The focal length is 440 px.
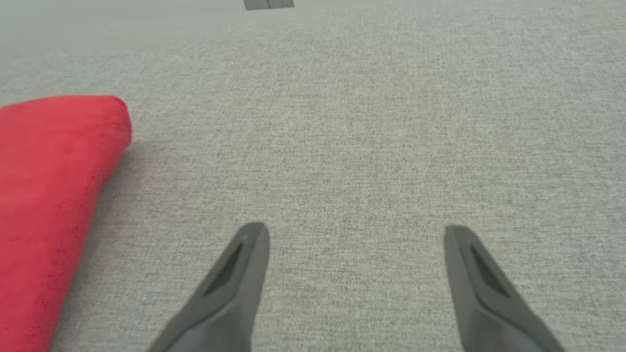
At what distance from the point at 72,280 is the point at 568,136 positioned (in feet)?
0.751

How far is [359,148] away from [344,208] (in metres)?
0.040

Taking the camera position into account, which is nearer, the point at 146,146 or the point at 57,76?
the point at 146,146

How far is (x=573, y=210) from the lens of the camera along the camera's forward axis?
17.1 centimetres

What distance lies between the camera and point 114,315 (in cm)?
17.1

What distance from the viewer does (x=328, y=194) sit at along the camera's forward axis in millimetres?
197

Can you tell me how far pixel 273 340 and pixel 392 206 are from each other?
73mm

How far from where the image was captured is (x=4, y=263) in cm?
16.6

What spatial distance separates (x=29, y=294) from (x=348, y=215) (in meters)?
0.121

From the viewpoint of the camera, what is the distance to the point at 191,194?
211 millimetres

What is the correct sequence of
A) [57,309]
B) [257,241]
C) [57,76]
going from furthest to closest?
[57,76]
[57,309]
[257,241]

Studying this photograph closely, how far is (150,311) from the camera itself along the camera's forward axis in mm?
169

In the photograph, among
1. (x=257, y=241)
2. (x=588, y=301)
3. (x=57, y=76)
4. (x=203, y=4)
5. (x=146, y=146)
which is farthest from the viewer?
(x=203, y=4)

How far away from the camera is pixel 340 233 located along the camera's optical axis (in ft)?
0.590

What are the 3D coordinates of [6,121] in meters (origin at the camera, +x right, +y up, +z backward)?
(-0.144, 0.026, -0.216)

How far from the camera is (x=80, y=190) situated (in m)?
0.191

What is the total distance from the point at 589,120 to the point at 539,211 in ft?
0.235

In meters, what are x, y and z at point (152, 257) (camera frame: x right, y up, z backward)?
(-0.066, -0.034, -0.187)

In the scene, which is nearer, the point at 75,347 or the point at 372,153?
the point at 75,347

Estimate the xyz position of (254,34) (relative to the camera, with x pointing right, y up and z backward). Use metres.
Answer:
(-0.044, 0.108, -0.349)

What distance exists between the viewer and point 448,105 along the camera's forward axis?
234 millimetres

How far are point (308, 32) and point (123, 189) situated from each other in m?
0.185

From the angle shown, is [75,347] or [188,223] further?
[188,223]
